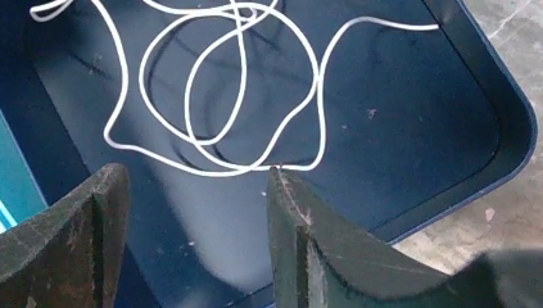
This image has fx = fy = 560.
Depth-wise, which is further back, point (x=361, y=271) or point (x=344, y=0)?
Point (x=344, y=0)
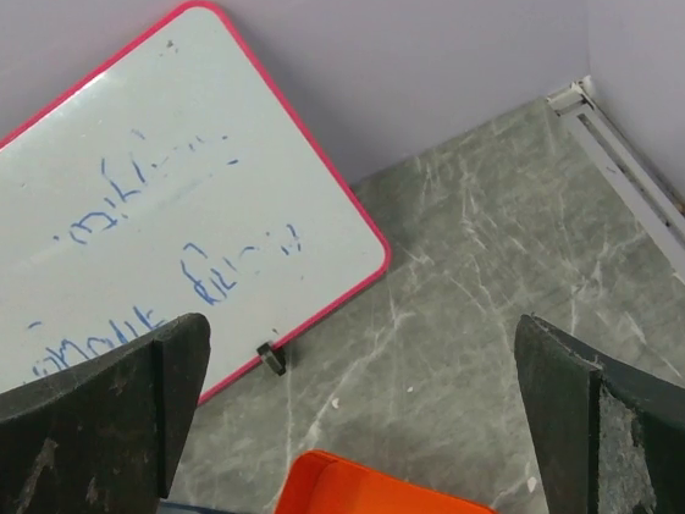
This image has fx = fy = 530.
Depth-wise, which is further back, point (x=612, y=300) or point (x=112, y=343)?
Point (x=112, y=343)
